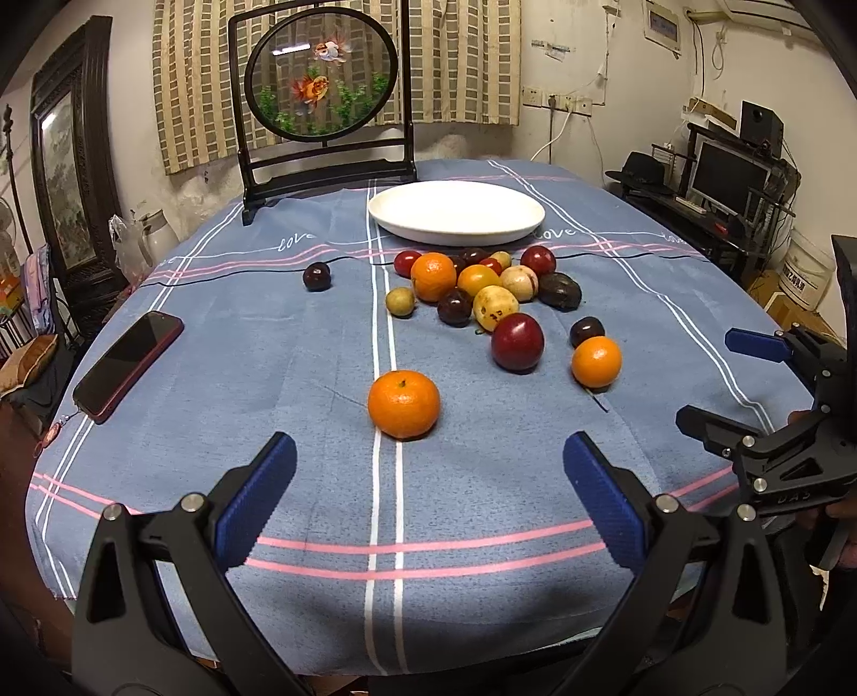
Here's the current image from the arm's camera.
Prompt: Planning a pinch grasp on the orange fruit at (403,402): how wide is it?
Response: 0.044 metres

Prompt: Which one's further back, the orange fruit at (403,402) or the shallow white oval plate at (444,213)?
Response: the shallow white oval plate

